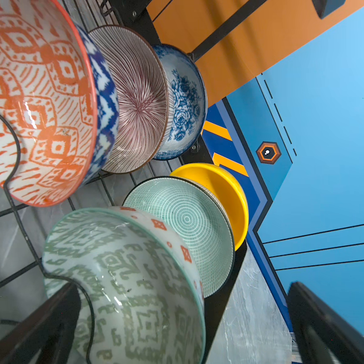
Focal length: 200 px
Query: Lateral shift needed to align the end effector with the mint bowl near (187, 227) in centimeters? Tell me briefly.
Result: Close to 0.2 cm to the right.
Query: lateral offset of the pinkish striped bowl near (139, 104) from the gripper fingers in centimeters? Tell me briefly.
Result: Approximately 5.2 cm to the left.
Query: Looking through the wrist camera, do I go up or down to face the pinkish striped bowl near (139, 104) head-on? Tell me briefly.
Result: Direction: up.
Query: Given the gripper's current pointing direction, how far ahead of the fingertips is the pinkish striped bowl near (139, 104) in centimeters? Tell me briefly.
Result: I'd say 18.2 cm.
